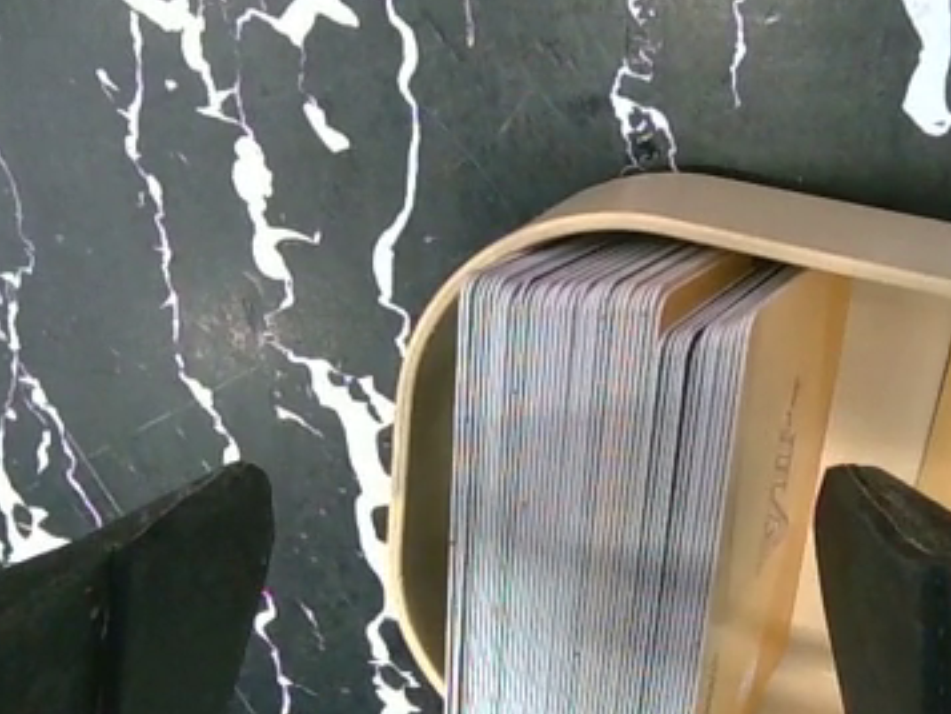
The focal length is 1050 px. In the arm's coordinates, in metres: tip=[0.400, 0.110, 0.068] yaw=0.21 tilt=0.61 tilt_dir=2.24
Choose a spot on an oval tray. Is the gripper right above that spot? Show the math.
Oval tray: pixel (917, 235)
Going straight down, the gripper lands at: (541, 479)
Error right in the image ≈ 0.048 m
Error up in the image ≈ 0.032 m
Image right, in the arm's axes = (cos(yaw), sin(yaw)) = (cos(0.21), sin(0.21)) = (0.978, 0.208)
Image up, in the arm's axes = (-sin(yaw), cos(yaw)) = (-0.208, 0.978)
Move = error right × image right + error up × image up = 0.048 × (0.978, 0.208) + 0.032 × (-0.208, 0.978) = (0.040, 0.041) m
Target = tip + move = (0.400, 0.110) + (0.040, 0.041) = (0.440, 0.151) m
Distance to move = √(0.040² + 0.041²) = 0.057 m
Lined up (within 0.02 m)? 0.057 ≥ 0.02, so no
